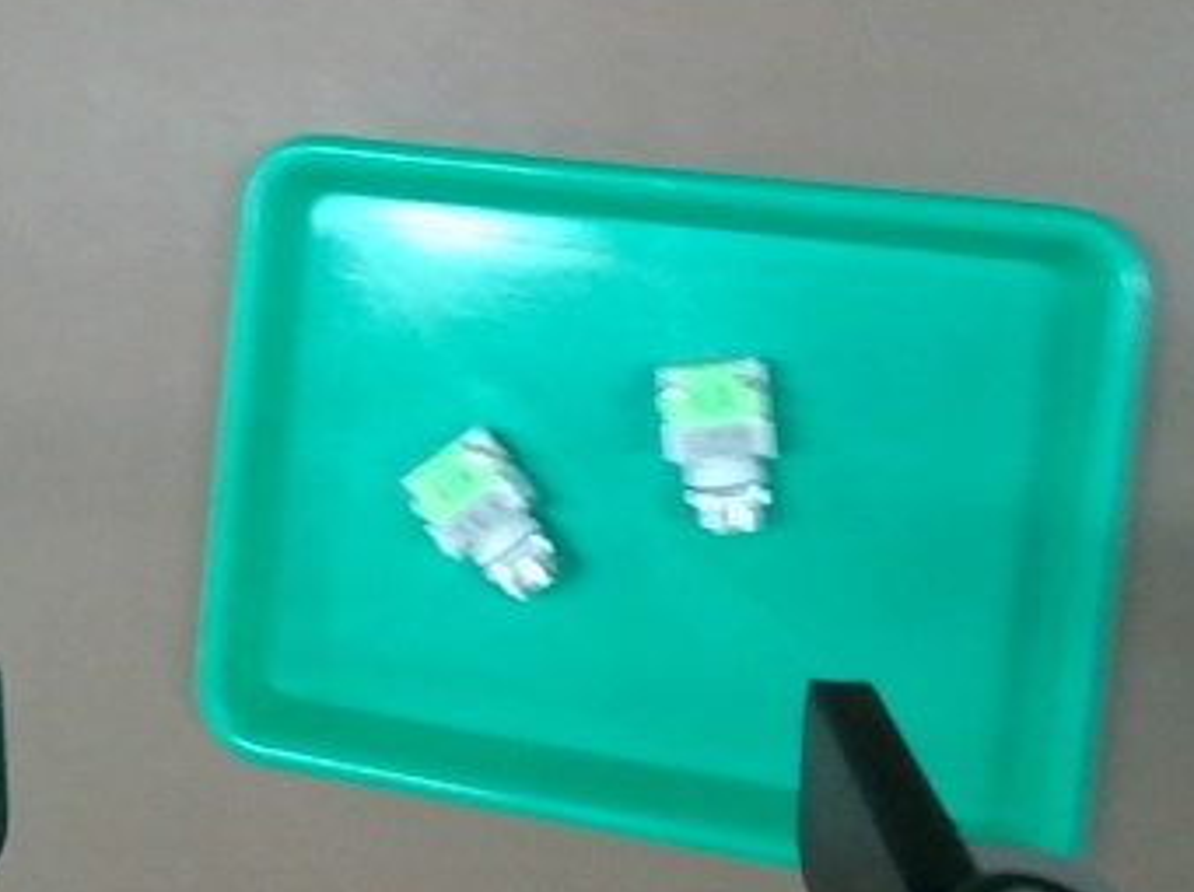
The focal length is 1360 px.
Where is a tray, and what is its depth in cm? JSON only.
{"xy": [1006, 442], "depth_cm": 50.7}
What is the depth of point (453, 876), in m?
0.551
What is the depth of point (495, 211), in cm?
54.5
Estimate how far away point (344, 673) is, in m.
0.561
